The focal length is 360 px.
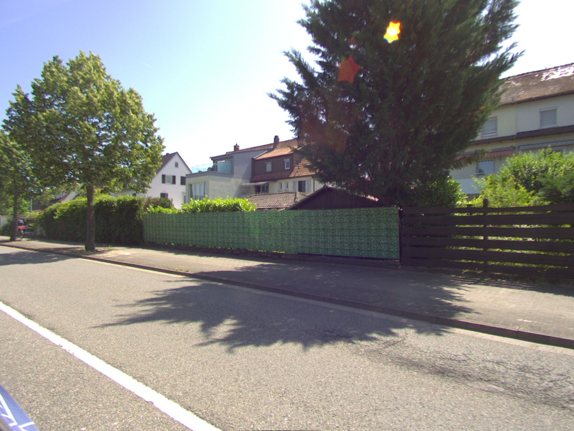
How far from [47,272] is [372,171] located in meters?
9.72

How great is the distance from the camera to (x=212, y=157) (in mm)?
43163

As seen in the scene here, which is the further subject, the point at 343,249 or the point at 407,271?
the point at 343,249

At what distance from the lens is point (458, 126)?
27.1 feet

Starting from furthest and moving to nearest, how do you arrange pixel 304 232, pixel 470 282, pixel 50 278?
pixel 304 232 → pixel 50 278 → pixel 470 282

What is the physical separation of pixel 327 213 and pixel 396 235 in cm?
232

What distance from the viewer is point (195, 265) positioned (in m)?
10.9

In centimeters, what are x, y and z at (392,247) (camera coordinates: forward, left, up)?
(990, -291, -85)

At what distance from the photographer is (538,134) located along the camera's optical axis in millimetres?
22817

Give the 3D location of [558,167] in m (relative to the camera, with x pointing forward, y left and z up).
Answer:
(18.04, -13.55, 2.32)

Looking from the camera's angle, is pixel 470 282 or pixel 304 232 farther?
pixel 304 232

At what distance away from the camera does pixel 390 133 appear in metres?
7.92

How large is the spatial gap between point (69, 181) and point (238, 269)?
36.0 feet

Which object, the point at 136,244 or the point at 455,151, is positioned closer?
the point at 455,151

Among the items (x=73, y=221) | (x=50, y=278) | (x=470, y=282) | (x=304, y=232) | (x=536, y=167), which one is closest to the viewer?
(x=470, y=282)

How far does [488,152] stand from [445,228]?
7.02ft

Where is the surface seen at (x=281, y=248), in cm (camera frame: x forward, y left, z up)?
(1247, 20, -110)

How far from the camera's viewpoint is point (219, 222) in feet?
48.2

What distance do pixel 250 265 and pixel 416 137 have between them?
19.3 ft

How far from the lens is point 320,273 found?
9.49 m

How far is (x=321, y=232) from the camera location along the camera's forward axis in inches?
448

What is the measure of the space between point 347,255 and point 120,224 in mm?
13825

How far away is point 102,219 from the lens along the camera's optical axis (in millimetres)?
20811
